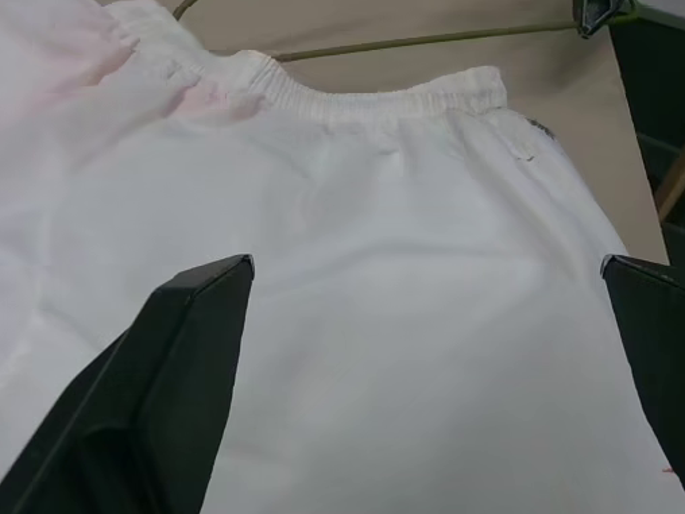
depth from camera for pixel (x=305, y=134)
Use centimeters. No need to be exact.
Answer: 27 cm.
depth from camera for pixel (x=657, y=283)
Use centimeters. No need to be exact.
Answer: 8 cm.
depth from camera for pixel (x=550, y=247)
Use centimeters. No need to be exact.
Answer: 22 cm.
